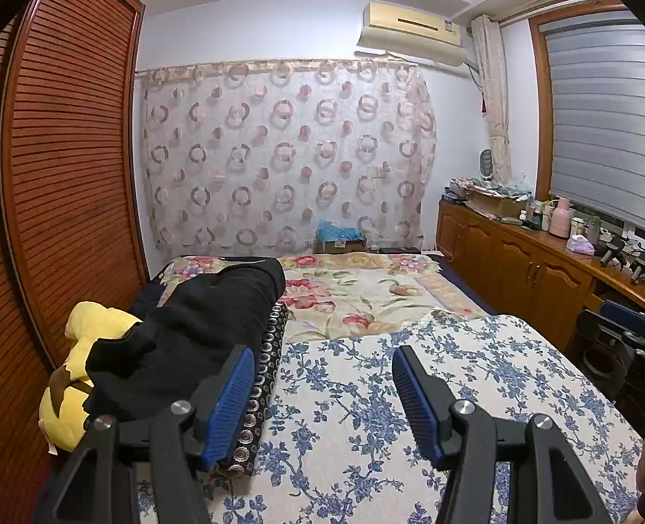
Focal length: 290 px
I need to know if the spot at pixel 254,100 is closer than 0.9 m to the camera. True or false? false
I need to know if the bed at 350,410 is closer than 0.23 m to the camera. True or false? false
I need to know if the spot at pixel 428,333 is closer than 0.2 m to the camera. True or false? false
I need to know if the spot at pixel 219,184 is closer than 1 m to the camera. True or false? false
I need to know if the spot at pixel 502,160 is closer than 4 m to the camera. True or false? true
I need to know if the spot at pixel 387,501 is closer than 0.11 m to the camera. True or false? false
